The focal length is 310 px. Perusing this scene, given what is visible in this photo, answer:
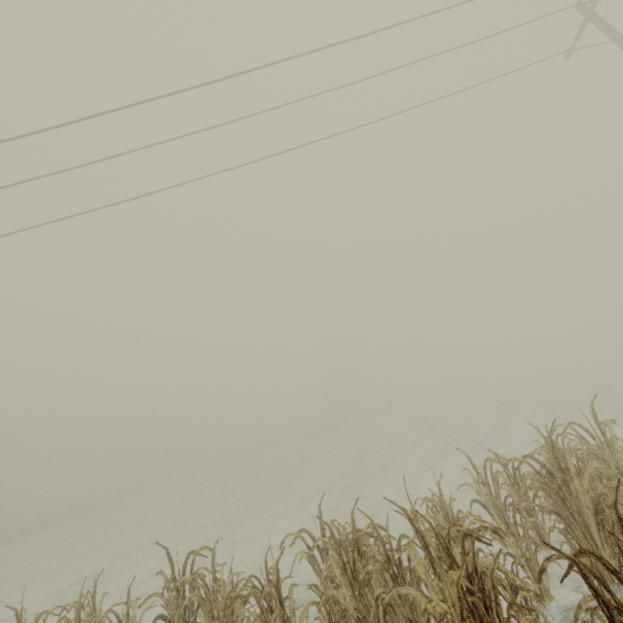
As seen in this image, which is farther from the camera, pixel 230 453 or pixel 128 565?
pixel 230 453

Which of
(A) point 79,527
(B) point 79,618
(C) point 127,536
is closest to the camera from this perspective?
(B) point 79,618

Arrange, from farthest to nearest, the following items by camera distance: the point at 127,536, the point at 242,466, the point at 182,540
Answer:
the point at 242,466 → the point at 127,536 → the point at 182,540

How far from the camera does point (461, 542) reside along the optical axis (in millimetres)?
2430

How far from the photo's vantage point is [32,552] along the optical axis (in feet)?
84.2

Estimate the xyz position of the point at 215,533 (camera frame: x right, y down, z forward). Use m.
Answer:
(-4.29, 9.96, 13.95)

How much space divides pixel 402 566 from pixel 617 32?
14.9 metres

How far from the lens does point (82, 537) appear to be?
25406 mm

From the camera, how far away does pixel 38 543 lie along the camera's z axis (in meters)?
29.6

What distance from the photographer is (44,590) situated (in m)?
13.9

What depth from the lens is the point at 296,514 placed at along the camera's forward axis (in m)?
12.8

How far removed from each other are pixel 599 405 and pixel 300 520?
14072mm

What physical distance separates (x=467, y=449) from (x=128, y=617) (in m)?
13.5

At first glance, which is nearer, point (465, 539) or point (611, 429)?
point (465, 539)

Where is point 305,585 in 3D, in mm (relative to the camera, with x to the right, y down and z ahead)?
(-139, 6020, 6844)

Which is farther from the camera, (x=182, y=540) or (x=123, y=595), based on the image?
(x=182, y=540)

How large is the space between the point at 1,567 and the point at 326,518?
1153 inches

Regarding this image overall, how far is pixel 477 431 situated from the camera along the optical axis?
56.6 ft

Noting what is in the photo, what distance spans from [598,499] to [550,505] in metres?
0.55

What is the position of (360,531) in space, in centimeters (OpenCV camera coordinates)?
(61, 271, 384)

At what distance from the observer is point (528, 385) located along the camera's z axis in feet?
103
